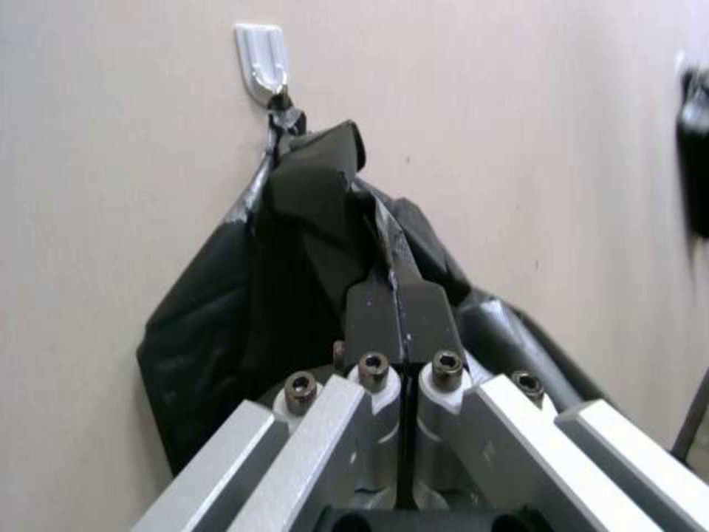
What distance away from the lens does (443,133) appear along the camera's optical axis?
17.97 inches

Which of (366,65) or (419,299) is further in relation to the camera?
(366,65)

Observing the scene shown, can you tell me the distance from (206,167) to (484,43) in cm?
42.1

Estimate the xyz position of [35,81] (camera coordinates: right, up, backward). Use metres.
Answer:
(-0.204, 0.089, -0.227)

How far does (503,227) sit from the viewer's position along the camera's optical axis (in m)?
0.530

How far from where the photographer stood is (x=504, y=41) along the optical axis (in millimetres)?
547

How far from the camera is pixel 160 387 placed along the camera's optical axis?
238 millimetres

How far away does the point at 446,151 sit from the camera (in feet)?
1.504

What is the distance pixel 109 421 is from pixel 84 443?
0.054 ft

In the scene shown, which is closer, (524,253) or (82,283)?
(82,283)

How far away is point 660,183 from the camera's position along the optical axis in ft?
3.222

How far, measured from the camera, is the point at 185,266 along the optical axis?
274 millimetres

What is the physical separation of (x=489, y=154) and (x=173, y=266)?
0.427m

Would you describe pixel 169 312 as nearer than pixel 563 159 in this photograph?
Yes

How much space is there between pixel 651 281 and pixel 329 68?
982mm

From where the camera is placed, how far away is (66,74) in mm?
236

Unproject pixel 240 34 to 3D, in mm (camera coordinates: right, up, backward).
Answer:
(-96, 147, -301)

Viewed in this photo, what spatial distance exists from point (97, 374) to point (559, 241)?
2.187 feet

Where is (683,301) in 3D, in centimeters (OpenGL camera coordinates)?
(99.2, -7.9, -107.3)

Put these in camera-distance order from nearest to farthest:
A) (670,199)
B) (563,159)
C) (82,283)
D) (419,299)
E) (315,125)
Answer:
1. (419,299)
2. (82,283)
3. (315,125)
4. (563,159)
5. (670,199)

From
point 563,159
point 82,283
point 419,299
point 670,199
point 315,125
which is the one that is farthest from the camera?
point 670,199

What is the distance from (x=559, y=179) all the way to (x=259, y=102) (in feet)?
1.823

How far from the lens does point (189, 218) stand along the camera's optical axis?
278 mm
